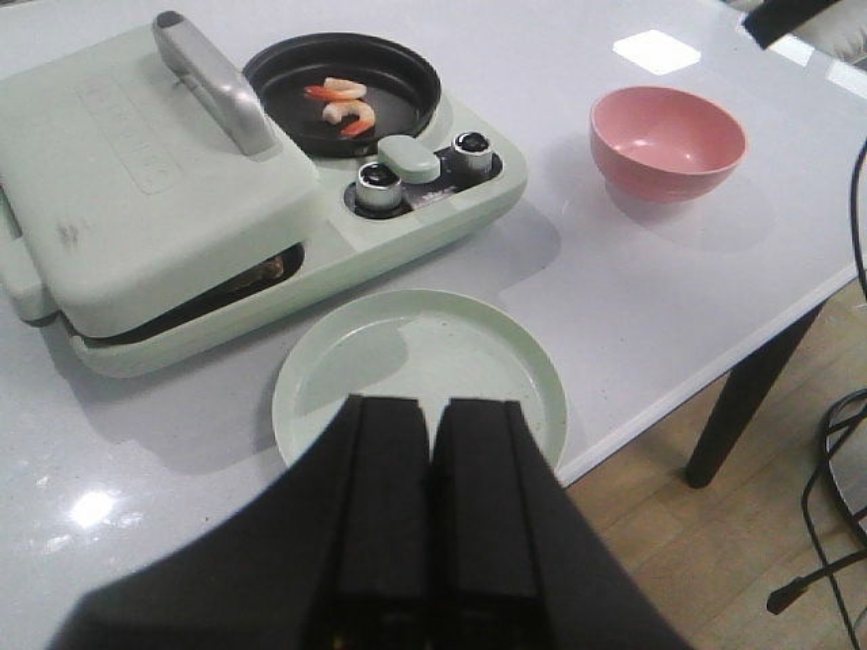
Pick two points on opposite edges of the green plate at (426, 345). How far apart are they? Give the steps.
True size ≈ 18.3 cm
Edge pixels: (278, 377), (558, 378)
Size in pixels = √((558 − 278)² + (378 − 377)²) = 280 px
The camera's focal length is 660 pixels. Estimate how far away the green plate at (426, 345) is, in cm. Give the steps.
Distance from the camera = focal length × true size ÷ size in pixels = 660 × 18.3 ÷ 280 = 43.1 cm
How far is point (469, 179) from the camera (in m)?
0.512
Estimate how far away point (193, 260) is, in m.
0.378
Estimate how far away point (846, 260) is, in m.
0.567
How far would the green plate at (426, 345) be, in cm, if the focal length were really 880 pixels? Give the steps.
Distance from the camera = focal length × true size ÷ size in pixels = 880 × 18.3 ÷ 280 = 57.5 cm
